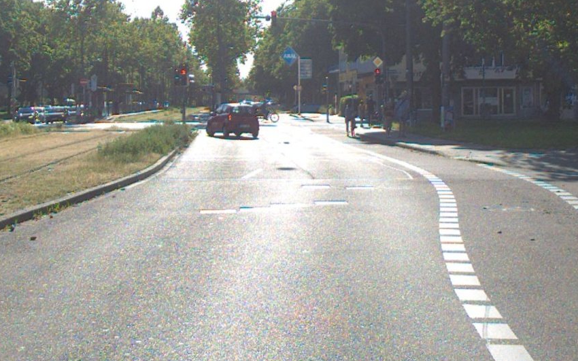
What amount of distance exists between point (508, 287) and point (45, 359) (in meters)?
4.35

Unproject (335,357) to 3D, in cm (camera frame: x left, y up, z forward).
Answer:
(-29, -105, 694)

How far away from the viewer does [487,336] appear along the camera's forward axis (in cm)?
756

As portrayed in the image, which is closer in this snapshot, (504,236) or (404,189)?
(504,236)

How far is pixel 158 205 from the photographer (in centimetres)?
1692

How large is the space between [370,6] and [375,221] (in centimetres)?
4677

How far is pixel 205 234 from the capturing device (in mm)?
13020

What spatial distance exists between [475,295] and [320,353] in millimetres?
2621

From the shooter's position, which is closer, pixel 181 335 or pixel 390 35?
pixel 181 335

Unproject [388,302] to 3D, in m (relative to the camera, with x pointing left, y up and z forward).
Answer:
(-0.81, -0.93, 8.96)

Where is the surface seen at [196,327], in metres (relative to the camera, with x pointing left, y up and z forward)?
(0.64, -0.98, 7.79)

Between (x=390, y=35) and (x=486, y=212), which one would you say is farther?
(x=390, y=35)

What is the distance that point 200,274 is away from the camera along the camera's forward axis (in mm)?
9961

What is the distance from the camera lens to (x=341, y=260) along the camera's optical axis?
11099 mm

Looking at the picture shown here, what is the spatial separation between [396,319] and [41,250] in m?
4.98

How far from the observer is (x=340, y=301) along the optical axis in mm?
8777

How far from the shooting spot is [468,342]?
744 centimetres

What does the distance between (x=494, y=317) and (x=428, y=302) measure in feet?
2.00

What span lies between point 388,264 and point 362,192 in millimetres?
8065

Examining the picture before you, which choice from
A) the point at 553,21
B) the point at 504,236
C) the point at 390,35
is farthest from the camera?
the point at 390,35

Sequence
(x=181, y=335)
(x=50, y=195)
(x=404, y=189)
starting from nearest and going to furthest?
(x=181, y=335)
(x=50, y=195)
(x=404, y=189)

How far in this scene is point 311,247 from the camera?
39.4ft

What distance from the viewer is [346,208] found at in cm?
1640
